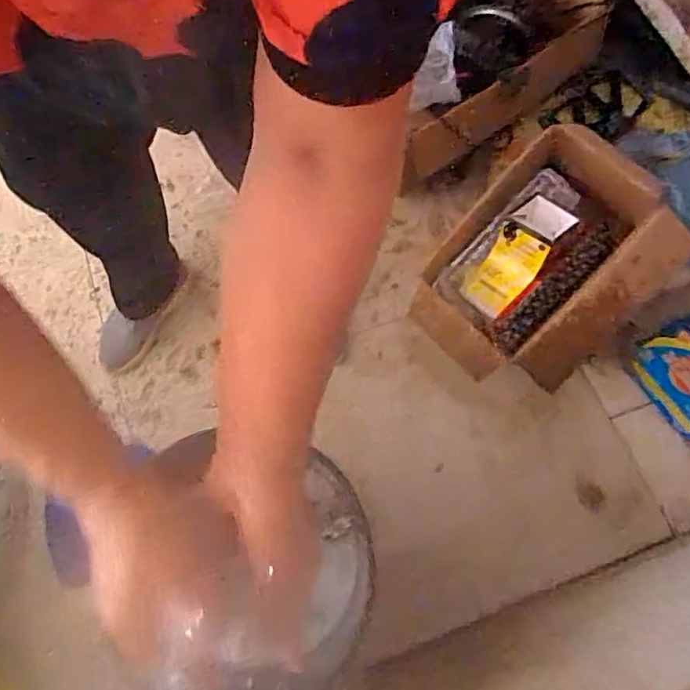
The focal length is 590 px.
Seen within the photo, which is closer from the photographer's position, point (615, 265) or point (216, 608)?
point (216, 608)

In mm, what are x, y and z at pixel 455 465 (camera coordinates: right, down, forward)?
(200, 210, 1112)

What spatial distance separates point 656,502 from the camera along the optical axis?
1072 mm

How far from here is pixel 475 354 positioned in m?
0.934

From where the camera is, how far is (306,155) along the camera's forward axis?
0.296 metres

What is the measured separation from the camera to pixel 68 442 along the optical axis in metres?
0.327

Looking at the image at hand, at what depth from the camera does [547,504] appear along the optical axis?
1.072 metres

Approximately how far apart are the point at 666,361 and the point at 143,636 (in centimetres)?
94.9

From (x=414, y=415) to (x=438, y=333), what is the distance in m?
0.221

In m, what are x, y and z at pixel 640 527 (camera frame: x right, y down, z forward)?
(0.495, 0.298, 1.054)

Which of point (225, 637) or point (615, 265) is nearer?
point (225, 637)

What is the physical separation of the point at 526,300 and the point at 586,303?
9.7 centimetres

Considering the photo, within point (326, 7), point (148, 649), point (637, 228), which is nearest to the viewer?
point (326, 7)

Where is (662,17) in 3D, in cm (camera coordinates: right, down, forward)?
(58.6, -61.1, 106.4)

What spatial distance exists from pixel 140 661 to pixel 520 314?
0.736 m

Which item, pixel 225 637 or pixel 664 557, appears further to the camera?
pixel 664 557

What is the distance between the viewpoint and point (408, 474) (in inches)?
43.74

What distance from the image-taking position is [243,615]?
0.770m

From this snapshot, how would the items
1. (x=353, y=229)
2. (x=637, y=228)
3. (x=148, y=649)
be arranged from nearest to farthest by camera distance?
(x=353, y=229)
(x=148, y=649)
(x=637, y=228)

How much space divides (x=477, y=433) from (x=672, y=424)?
1.109 ft

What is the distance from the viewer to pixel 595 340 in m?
0.968

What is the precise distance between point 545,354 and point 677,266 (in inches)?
10.39

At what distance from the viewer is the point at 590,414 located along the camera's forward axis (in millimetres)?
1106
